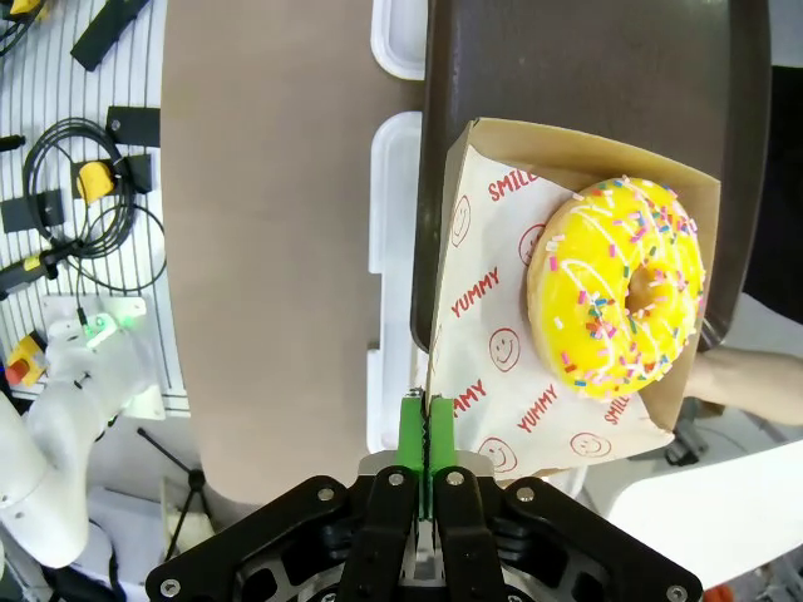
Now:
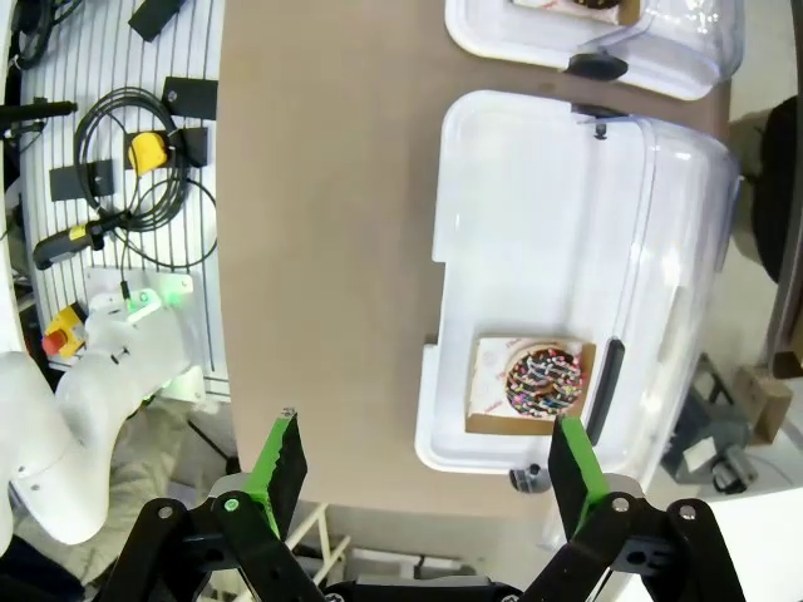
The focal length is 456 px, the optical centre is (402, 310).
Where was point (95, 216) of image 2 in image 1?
[48, 246]
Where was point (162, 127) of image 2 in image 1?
[107, 156]
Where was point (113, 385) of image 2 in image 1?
[79, 410]
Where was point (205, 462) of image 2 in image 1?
[167, 476]
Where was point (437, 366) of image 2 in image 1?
[381, 369]
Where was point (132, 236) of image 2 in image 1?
[84, 263]
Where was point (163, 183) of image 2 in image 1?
[111, 210]
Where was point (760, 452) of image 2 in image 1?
[711, 423]
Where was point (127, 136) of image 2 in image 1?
[74, 166]
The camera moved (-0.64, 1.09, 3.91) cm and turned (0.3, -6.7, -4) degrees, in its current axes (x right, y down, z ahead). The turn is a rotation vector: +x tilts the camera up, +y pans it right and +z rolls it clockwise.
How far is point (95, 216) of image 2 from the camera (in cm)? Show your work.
In image 1: (48, 246)
Lens distortion: too large to triangulate
Estimated depth ≈ 63.2 cm
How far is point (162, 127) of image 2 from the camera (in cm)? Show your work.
In image 1: (107, 156)
Lens distortion: too large to triangulate
Estimated depth ≈ 58.1 cm
